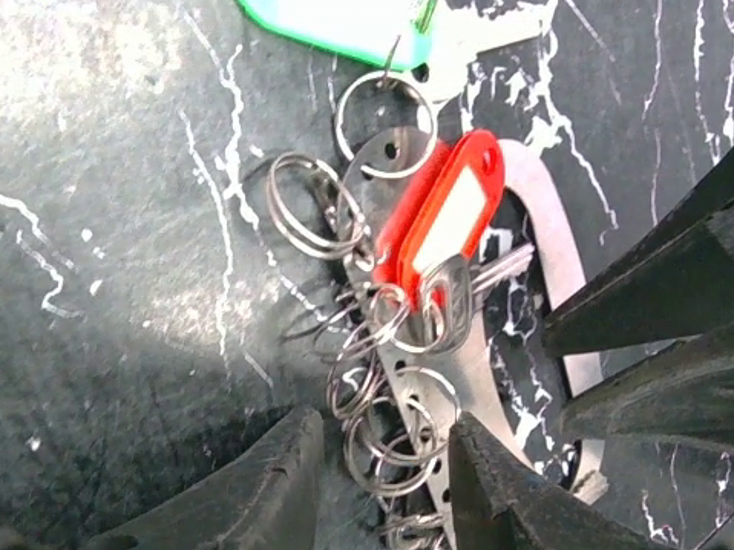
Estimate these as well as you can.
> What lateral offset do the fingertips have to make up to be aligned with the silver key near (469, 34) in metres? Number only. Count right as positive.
0.021
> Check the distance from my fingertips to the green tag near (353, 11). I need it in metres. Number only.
0.088
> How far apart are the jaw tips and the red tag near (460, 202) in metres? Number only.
0.056
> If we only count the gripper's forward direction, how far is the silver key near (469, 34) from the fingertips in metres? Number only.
0.081
